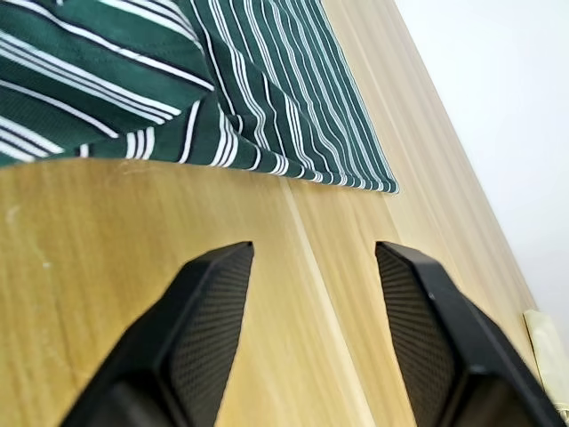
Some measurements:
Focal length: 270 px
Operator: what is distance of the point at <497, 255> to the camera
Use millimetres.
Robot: ~532 millimeters
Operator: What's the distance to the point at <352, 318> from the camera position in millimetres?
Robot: ~197 millimeters
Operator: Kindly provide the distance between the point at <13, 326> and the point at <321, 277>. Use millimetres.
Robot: ~153 millimeters
